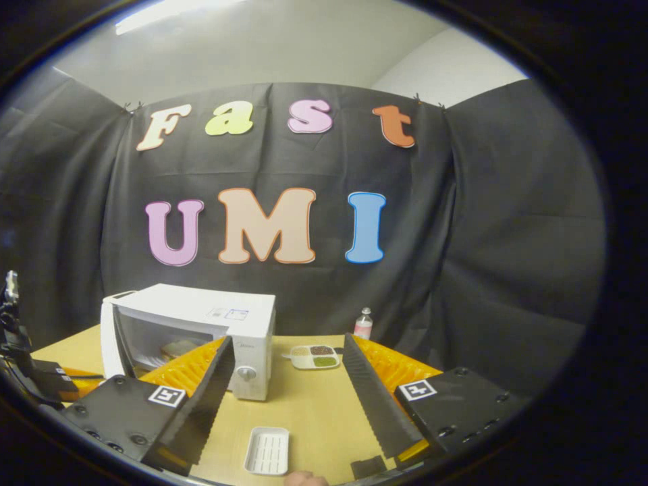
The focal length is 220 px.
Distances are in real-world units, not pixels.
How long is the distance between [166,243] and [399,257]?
0.960 meters

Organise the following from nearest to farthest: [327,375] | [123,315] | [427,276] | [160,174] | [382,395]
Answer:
[382,395], [123,315], [327,375], [160,174], [427,276]

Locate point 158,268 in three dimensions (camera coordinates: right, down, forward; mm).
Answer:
(-672, 122, 695)

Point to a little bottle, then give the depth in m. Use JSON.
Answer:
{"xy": [364, 325], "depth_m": 0.708}

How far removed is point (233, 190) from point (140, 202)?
1.462 feet

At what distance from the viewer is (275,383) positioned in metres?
0.482

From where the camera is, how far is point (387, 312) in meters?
0.891

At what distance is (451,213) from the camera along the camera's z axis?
89.0 centimetres

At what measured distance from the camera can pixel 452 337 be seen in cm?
77.0

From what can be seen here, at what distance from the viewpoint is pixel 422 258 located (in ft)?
2.981

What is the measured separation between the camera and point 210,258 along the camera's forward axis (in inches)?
29.06

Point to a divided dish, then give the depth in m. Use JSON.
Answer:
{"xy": [314, 356], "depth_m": 0.642}

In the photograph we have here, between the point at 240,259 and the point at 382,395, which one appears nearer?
the point at 382,395

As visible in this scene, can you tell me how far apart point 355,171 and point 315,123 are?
11.63 inches

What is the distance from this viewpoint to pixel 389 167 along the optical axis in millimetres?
857

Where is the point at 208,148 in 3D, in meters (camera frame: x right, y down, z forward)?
(-0.456, -0.451, 0.720)

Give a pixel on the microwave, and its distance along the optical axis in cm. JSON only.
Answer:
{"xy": [229, 314], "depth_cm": 43.7}

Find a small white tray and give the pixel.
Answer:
(267, 451)

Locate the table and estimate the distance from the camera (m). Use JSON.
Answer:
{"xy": [312, 404], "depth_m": 0.407}

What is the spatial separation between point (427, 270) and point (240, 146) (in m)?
1.005

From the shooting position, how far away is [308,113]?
800mm

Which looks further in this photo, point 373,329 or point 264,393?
point 373,329
